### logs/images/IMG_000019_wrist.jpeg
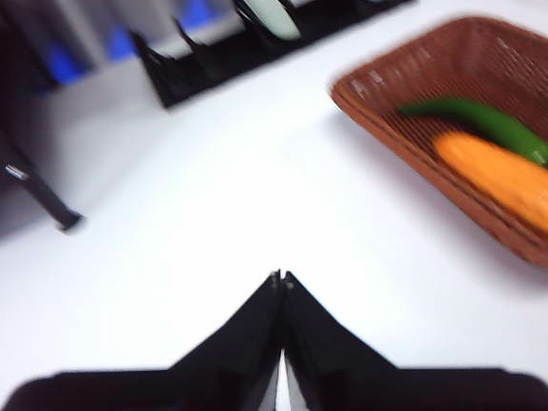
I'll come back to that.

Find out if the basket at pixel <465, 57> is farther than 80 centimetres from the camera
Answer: No.
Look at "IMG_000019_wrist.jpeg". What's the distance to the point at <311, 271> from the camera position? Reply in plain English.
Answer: About 36.6 centimetres.
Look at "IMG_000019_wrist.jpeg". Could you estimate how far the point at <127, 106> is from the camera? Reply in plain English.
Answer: Its depth is about 62.3 centimetres.
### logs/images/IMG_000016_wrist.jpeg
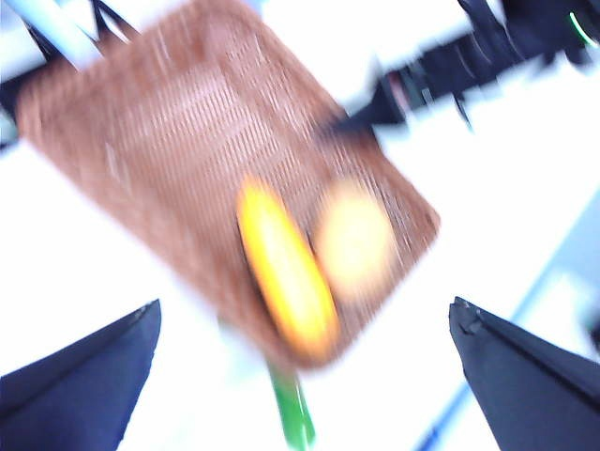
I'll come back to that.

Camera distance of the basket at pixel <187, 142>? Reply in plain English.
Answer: About 38.3 centimetres from the camera.
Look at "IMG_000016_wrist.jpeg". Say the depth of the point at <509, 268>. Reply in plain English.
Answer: Looks like 50.0 centimetres.
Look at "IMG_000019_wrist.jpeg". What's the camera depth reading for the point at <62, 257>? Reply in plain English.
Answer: Roughly 45.8 centimetres from the viewpoint.
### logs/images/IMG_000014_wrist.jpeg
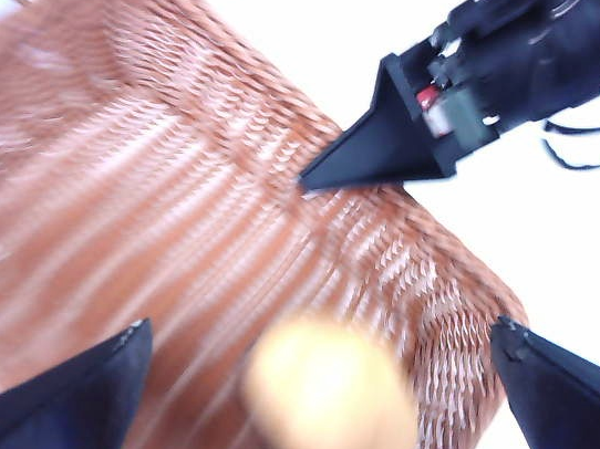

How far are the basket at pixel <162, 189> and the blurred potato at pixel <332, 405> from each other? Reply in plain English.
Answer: ~23.4 centimetres
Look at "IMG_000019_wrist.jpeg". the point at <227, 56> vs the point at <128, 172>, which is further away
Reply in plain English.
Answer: The point at <227, 56> is the farther one.
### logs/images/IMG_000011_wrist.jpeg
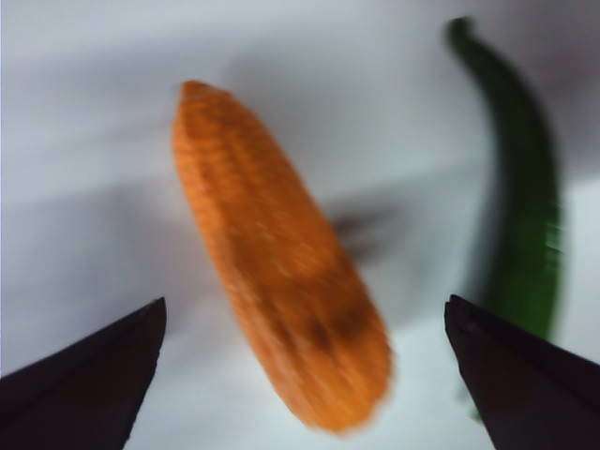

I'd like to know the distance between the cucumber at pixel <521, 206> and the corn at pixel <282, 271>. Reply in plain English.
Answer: Roughly 12.0 centimetres in a straight line.
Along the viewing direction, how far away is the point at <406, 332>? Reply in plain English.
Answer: 19.8 centimetres from the camera.
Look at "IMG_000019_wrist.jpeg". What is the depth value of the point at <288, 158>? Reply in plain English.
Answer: 46.7 centimetres.
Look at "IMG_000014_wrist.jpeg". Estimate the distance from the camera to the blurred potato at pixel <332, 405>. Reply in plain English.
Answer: That's 10.5 centimetres.
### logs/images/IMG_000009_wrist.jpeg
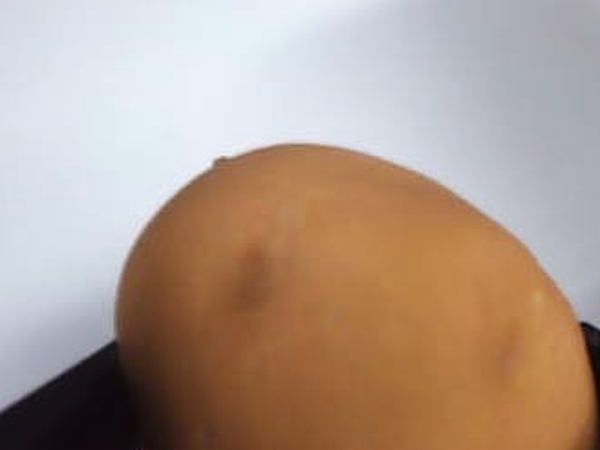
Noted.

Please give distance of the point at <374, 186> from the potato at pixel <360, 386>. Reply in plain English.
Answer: Around 3.0 centimetres.
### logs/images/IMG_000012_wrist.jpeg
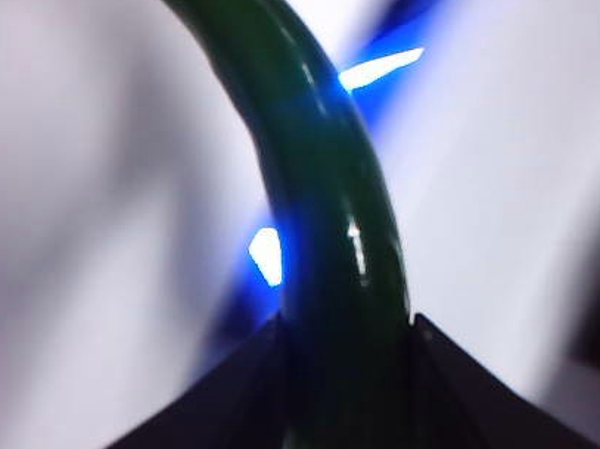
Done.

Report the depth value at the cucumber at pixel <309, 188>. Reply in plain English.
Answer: Around 11.0 centimetres.
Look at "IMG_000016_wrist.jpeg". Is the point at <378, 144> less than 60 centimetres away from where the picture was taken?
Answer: Yes.
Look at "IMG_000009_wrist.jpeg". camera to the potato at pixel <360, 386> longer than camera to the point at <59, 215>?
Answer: No.
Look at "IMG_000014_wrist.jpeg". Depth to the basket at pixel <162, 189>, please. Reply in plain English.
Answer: I'd say 31.2 centimetres.
